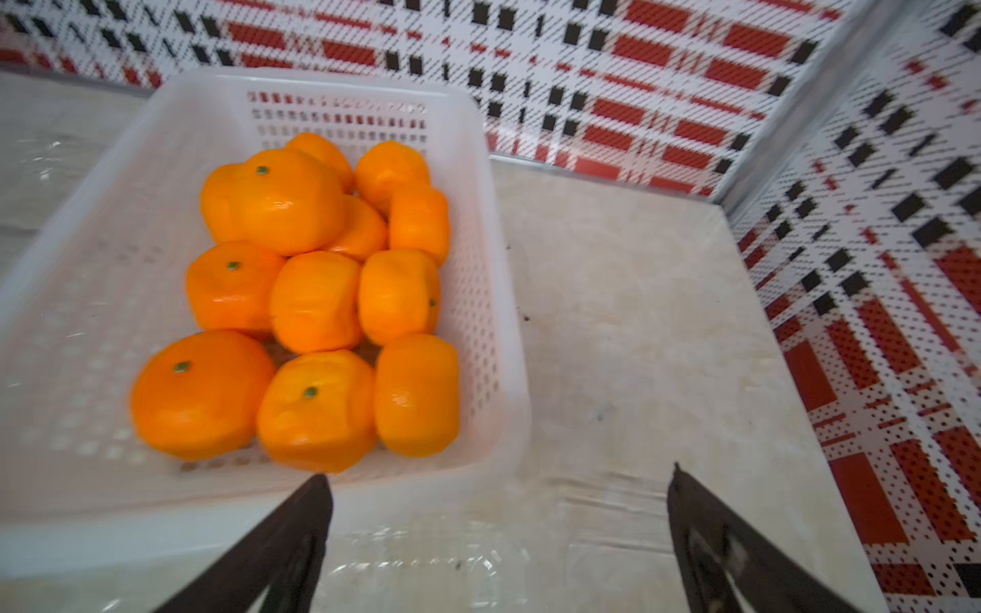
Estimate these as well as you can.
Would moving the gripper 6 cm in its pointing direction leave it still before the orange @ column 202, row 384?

yes

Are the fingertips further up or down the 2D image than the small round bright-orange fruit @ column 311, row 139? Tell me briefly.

In the 2D image, the fingertips appear further down.

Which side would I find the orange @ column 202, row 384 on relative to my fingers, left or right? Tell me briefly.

Hmm, left.

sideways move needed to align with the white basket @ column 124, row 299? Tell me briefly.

Close to 25.3 cm to the left.

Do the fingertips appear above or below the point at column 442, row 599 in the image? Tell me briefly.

The fingertips appear above the point at column 442, row 599 in the image.

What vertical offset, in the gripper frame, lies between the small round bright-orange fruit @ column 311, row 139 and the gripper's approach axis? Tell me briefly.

7.2 cm up in the wrist view.

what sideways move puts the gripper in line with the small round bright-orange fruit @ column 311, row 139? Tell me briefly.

My estimate is 17.2 cm to the left.

